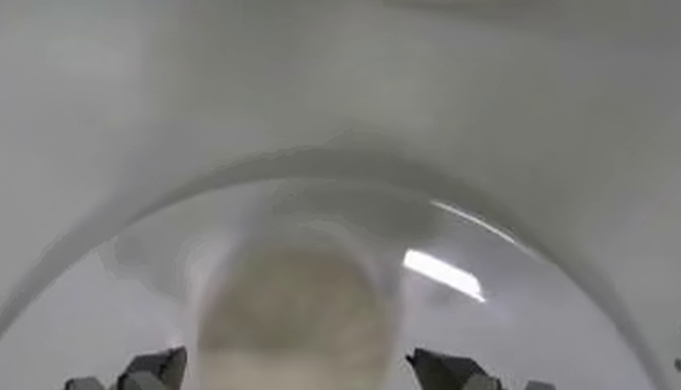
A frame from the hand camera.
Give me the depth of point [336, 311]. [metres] 0.260
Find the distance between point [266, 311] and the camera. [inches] 10.0
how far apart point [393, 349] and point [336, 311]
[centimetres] 3.0
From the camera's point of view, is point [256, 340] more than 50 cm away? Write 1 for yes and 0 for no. 0
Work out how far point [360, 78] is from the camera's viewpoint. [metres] 0.293
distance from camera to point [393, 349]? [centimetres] 26.3
